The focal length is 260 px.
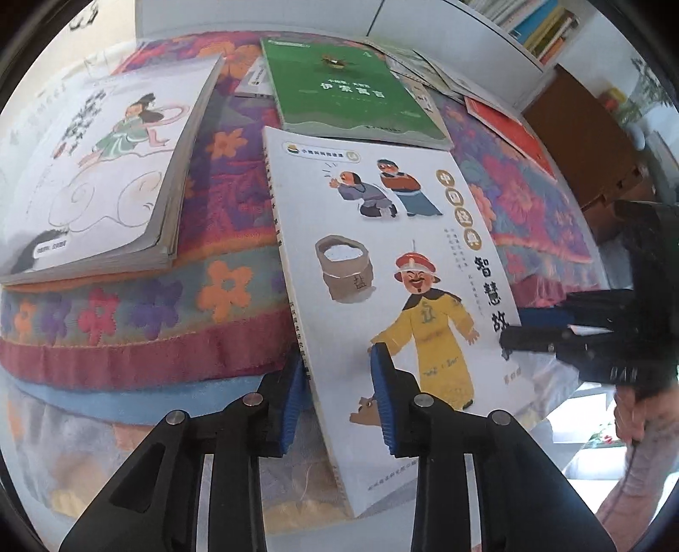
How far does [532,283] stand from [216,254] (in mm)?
253

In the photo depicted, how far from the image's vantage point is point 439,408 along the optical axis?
0.233ft

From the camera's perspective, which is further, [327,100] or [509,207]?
[509,207]

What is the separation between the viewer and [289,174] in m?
0.147

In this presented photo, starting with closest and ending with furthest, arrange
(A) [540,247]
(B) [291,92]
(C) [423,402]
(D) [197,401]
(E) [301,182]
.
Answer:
(C) [423,402] → (D) [197,401] → (E) [301,182] → (B) [291,92] → (A) [540,247]

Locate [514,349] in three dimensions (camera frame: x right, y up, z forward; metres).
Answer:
(0.121, -0.045, 0.143)

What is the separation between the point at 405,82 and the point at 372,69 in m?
0.052

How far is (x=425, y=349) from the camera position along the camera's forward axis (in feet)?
0.444

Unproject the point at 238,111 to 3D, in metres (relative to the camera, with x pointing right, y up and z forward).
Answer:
(-0.076, 0.134, 0.160)

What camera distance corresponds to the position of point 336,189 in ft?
0.509

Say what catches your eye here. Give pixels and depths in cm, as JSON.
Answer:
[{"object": "green book", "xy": [343, 88], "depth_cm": 19.8}, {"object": "white picture book", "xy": [394, 271], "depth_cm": 14.6}]

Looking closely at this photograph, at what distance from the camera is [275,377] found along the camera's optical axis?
0.089 meters

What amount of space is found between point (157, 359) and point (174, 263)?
0.048 metres

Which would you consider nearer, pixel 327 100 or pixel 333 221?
pixel 333 221

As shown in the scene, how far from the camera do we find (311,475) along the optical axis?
10.1 cm

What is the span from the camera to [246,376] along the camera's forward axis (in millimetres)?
107

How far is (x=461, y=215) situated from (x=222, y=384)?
193 millimetres

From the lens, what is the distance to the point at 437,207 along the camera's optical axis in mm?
175
